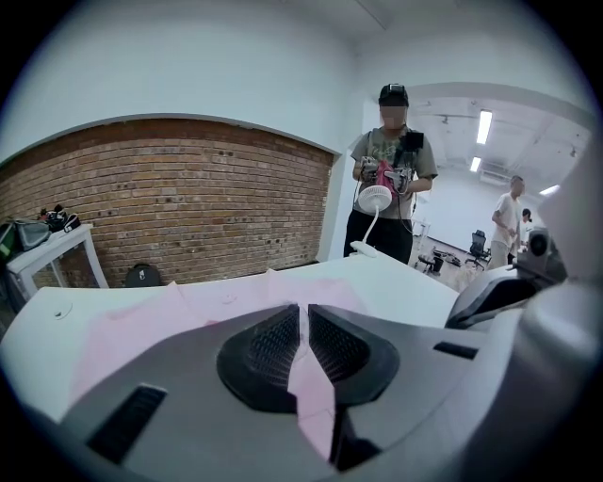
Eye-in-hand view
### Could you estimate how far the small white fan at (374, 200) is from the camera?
Depth: 55.9 cm.

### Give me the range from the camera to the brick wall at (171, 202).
80.2 cm from the camera.

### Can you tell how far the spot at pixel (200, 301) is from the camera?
That's 21.1 cm.

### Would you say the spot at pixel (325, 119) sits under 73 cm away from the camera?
No

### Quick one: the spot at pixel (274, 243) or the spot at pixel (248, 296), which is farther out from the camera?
The spot at pixel (274, 243), it's more distant.

